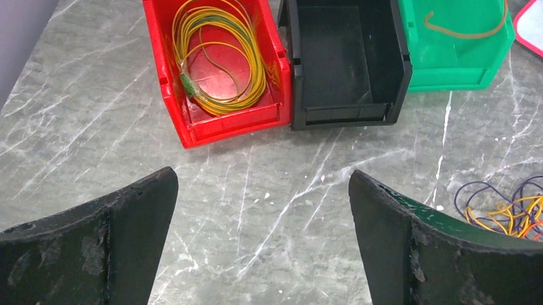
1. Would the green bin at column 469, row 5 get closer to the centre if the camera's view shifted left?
No.
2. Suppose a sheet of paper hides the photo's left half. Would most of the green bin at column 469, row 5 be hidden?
No.
